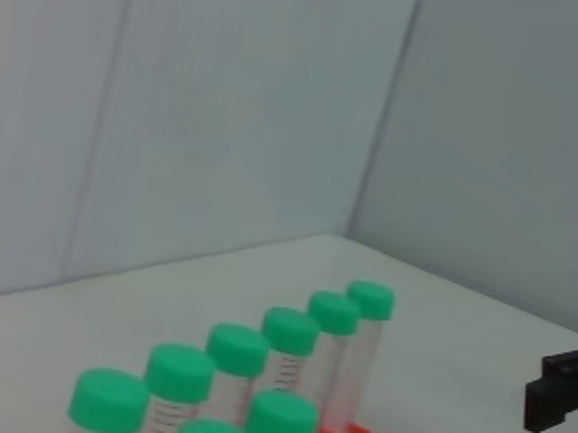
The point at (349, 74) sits 948 mm from the camera.
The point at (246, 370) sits 381 mm from the camera.
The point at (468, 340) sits 849 mm from the camera.
